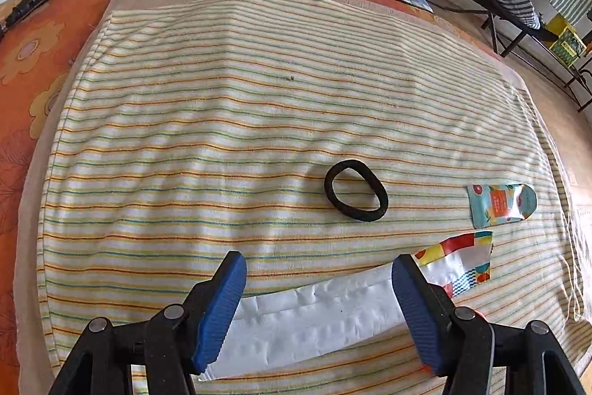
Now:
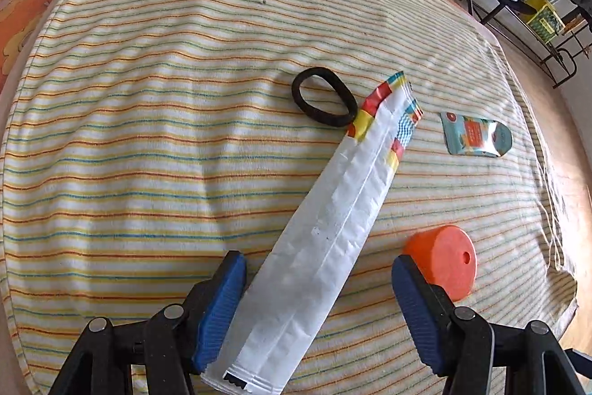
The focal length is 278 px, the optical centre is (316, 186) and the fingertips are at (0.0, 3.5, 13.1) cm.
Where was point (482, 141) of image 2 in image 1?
[507, 209]
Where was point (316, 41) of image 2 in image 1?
[345, 122]
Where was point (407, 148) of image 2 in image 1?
[434, 231]
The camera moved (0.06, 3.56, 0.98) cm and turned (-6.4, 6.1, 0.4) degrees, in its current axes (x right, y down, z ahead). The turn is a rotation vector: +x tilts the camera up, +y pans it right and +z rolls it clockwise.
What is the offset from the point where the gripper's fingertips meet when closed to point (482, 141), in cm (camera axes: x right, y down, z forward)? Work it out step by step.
In image 1: (507, 209)
Lens distortion: too large to triangulate
Depth ≈ 21.4 cm
Right of the camera ≈ 14.8 cm
Down from the camera ≈ -4.0 cm
From the fingertips = (right, down, depth) - fingertips = (14.8, -4.0, 21.4) - (0.0, 3.5, 13.1) = (14.8, -7.5, 8.3) cm
Is that point where the fingertips would close? no
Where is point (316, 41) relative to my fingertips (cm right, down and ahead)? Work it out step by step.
In image 1: (345, 122)
Lens distortion: too large to triangulate
Depth ≈ 17.4 cm
Right of the camera ≈ 0.0 cm
Down from the camera ≈ -10.0 cm
From the fingertips = (right, down, depth) - fingertips = (0.0, -10.0, 17.4) - (0.0, 3.5, 13.1) = (0.0, -13.5, 4.3) cm
Is that point where the fingertips would close? no
